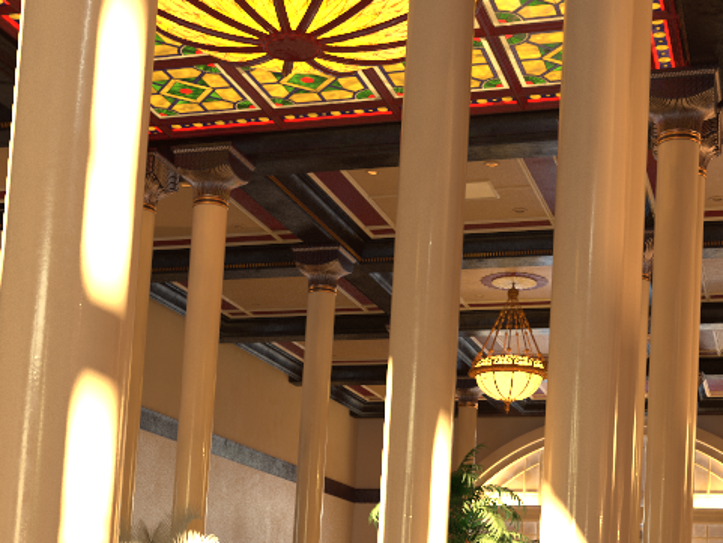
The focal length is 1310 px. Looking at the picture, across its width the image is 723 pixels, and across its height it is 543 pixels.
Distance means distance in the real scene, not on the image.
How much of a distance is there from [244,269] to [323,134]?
462 cm

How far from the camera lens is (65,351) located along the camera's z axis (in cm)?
327

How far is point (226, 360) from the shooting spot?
23.0 metres

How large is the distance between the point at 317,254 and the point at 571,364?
34.9 ft

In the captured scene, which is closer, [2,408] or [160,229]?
[2,408]

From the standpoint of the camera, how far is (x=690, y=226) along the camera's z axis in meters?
11.3

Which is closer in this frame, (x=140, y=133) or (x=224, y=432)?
(x=140, y=133)

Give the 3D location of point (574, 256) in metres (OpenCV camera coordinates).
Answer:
(1.04, -0.07, 6.48)

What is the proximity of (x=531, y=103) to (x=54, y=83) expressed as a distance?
9967mm

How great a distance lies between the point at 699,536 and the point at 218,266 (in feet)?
54.6

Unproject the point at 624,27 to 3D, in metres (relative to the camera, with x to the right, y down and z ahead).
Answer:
(1.29, -1.18, 6.81)

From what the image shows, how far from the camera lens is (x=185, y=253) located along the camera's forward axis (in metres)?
18.4

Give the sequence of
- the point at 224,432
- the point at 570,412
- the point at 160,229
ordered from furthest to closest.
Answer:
the point at 224,432, the point at 160,229, the point at 570,412

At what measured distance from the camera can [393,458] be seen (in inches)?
256

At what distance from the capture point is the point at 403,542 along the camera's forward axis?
634 cm

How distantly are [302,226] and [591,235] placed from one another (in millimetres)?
9876

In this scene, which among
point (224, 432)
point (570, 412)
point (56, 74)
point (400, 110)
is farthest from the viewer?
point (224, 432)

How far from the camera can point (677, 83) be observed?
11.5 m

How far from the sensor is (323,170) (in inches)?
563

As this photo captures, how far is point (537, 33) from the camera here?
11705 millimetres

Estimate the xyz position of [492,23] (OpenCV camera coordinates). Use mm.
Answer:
(1071, -2036, 11571)

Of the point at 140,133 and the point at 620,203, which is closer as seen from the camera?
the point at 140,133

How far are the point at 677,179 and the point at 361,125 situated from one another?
11.9 feet
